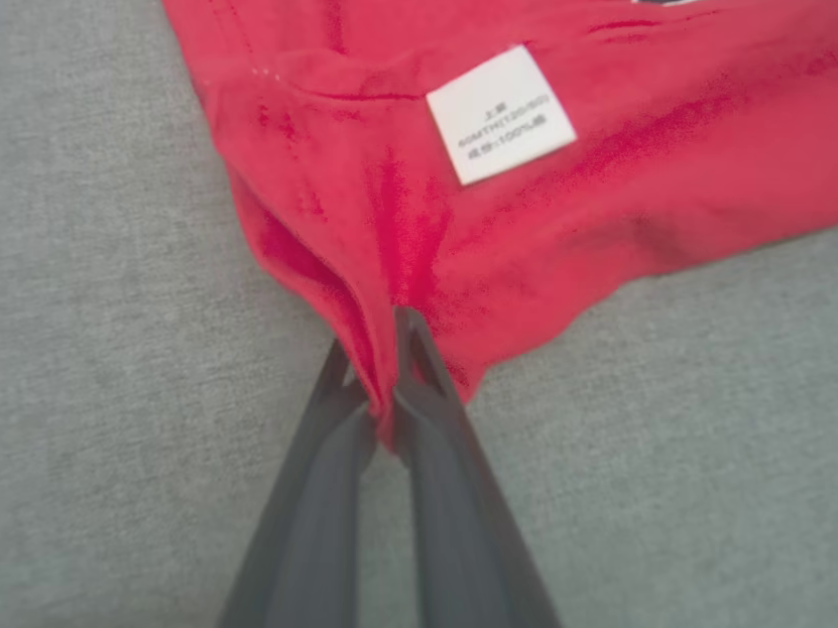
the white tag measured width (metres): 0.03
